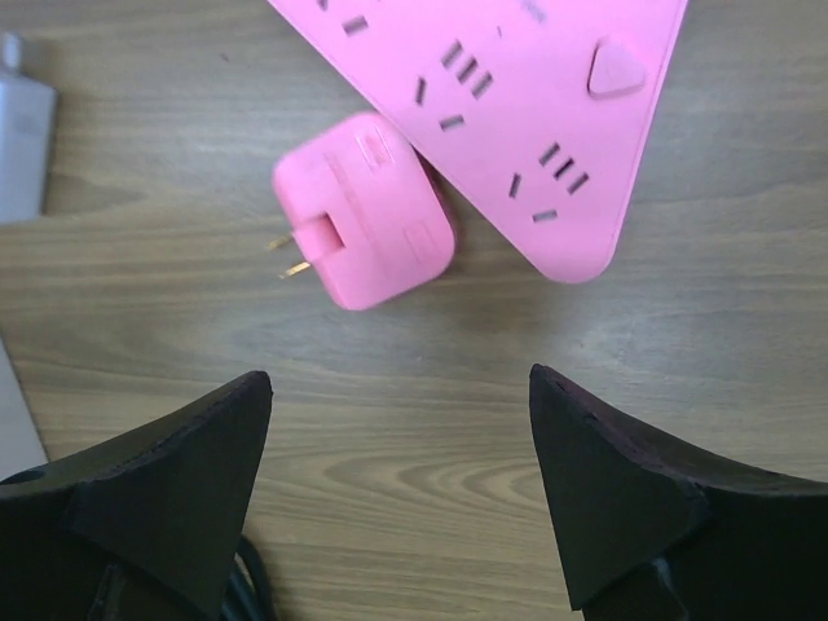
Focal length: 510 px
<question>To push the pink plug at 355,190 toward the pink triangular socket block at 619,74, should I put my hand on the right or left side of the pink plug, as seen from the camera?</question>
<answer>Left</answer>
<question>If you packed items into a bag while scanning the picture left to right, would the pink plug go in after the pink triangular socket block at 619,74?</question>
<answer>No</answer>
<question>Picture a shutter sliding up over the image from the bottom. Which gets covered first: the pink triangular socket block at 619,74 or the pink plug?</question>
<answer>The pink plug</answer>
